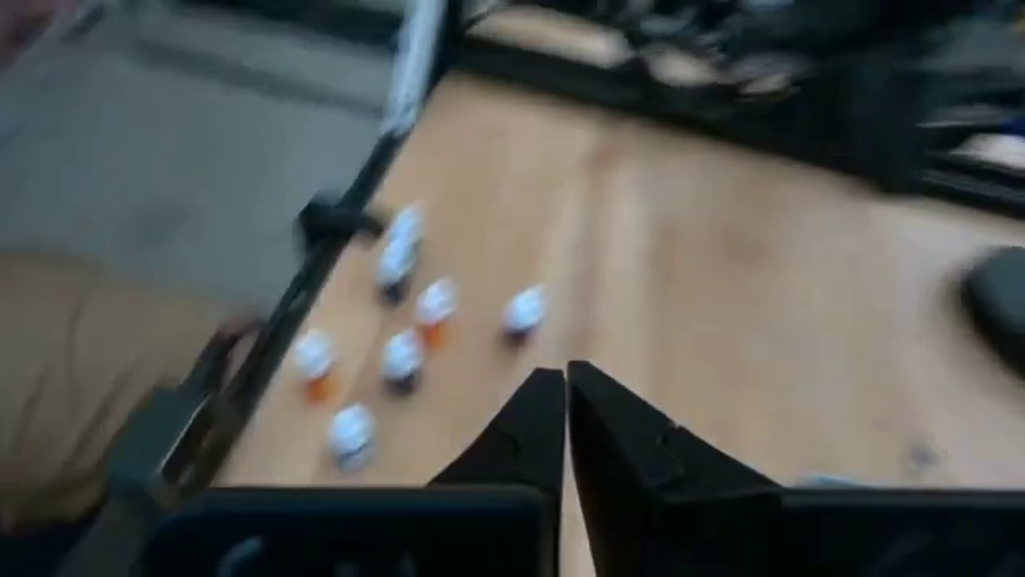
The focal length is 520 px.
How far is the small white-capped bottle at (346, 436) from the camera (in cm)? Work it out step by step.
True size: about 2.1 cm
Opposite edges: (329, 436), (373, 436)
Size in pixels = 373 - 329 = 44 px
Distance = focal length * true size / size in pixels = 520 * 2.1 / 44 = 24.8 cm
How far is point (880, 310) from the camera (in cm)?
41.0
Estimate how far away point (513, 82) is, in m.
0.52
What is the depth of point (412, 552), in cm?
3.6
